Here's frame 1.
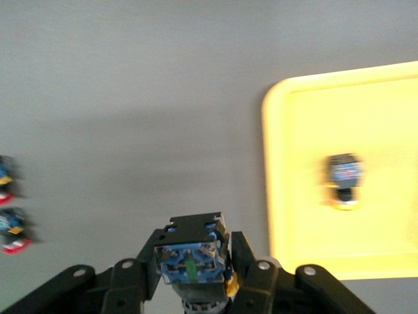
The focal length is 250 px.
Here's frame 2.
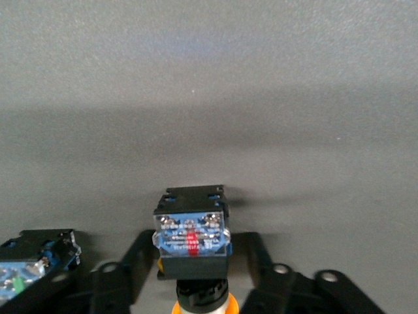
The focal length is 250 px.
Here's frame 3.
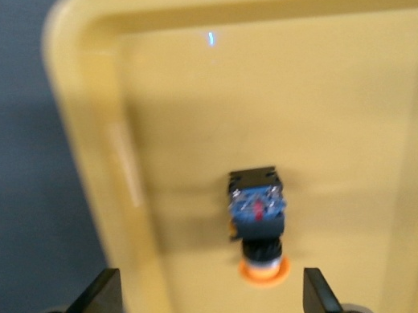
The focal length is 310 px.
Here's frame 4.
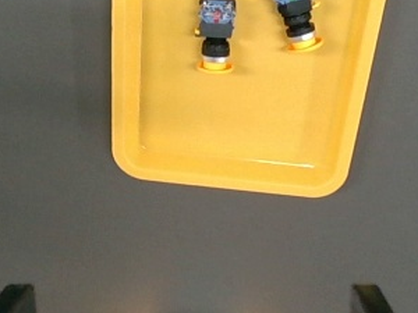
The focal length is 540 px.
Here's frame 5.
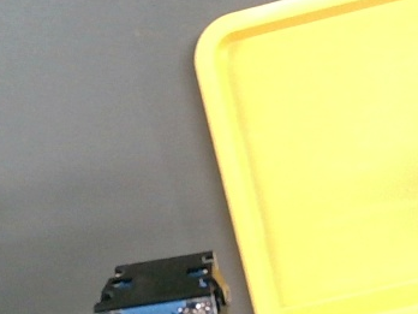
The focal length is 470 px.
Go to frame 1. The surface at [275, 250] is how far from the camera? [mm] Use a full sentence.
The scene depth at the surface at [275, 250] is 405 mm.
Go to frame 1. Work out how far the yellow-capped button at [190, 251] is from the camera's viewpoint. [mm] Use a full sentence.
Seen from the camera, the yellow-capped button at [190, 251] lies at a depth of 119 mm.
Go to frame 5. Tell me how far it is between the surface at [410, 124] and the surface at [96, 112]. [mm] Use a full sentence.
The direct distance between the surface at [410, 124] and the surface at [96, 112] works out to 295 mm.
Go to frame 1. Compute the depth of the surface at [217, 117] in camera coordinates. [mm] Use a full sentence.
The surface at [217, 117] lies at roughly 349 mm from the camera.
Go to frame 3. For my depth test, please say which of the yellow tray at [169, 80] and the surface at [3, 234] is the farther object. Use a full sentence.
Of the yellow tray at [169, 80] and the surface at [3, 234], the one with the larger depth is the surface at [3, 234].
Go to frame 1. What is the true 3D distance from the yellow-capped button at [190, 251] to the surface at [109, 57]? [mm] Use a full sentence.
The distance from the yellow-capped button at [190, 251] to the surface at [109, 57] is 299 mm.
